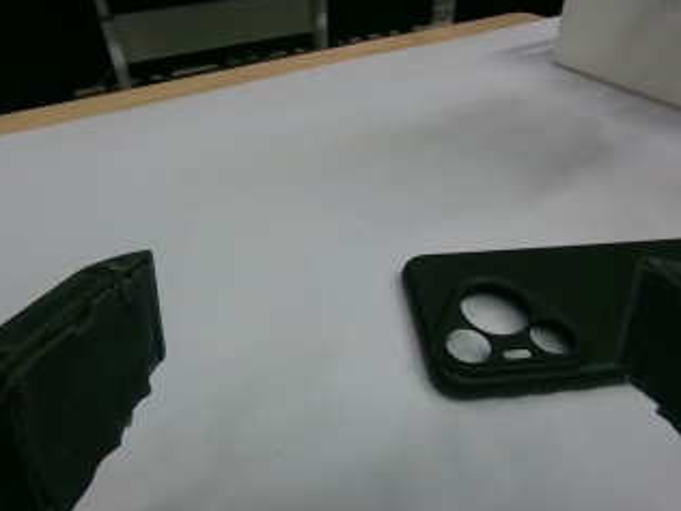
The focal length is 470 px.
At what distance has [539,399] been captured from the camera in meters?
0.179

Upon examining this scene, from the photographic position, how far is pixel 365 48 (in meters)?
0.564

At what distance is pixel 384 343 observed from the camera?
19.9 centimetres

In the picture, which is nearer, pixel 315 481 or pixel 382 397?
pixel 315 481

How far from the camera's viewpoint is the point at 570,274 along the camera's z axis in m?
0.217

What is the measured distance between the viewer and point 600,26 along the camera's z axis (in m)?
0.406

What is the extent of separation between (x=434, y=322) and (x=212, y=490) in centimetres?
10.5

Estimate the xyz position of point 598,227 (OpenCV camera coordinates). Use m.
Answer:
(0.146, -0.016, 0.262)

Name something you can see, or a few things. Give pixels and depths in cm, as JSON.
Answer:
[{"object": "black phone case", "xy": [548, 313], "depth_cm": 19.8}]

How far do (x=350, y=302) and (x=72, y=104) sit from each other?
369 mm

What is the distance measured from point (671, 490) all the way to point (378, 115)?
303mm

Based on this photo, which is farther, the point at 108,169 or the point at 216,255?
the point at 108,169

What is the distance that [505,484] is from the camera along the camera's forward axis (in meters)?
0.155

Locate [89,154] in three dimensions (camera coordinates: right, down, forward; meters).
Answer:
(-0.173, -0.070, 0.325)

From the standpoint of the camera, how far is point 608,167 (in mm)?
312

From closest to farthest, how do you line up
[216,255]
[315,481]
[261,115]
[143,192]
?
1. [315,481]
2. [216,255]
3. [143,192]
4. [261,115]

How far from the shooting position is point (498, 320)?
0.203 m

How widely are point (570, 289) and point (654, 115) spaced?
0.848 feet
